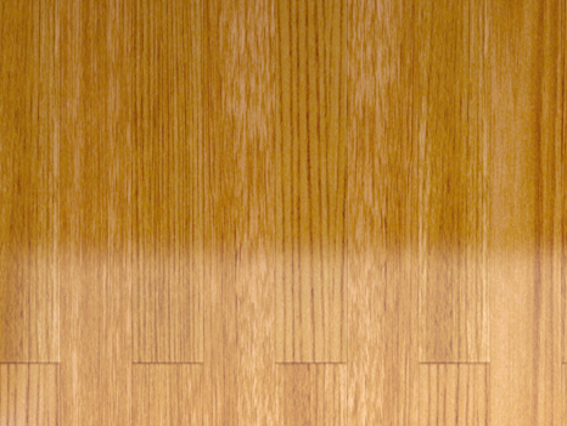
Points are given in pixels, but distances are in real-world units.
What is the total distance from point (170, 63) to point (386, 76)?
8cm

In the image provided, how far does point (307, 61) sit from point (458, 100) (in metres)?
0.06

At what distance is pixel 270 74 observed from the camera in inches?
15.5

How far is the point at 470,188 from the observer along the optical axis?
39 cm

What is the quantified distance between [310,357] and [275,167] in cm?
7

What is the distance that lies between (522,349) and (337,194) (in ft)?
0.29

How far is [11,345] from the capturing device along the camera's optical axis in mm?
394

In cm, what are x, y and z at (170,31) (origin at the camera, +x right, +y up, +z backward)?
(-4, 7, -40)

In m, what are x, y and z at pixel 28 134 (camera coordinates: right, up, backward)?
(-0.09, 0.03, -0.40)

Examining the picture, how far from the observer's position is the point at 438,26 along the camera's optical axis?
0.39 m

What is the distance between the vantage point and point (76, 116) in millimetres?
395

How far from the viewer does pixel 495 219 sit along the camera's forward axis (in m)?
0.39

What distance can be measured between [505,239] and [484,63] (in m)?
0.06

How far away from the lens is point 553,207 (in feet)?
1.28

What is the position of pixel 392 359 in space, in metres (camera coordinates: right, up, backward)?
(0.04, -0.05, -0.39)

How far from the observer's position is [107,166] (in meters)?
0.39

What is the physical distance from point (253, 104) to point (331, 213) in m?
0.05

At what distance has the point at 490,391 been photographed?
39 centimetres
